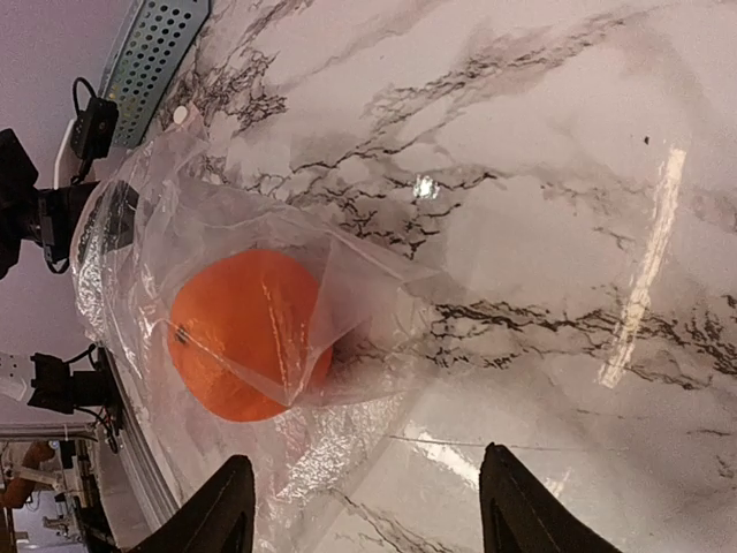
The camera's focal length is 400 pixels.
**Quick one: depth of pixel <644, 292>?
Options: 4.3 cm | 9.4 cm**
9.4 cm

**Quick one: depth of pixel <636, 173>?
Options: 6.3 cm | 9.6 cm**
9.6 cm

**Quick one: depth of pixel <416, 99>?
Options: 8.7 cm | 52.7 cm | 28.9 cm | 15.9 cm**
15.9 cm

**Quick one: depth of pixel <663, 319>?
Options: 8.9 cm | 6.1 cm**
8.9 cm

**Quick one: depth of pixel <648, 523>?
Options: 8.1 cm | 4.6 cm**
8.1 cm

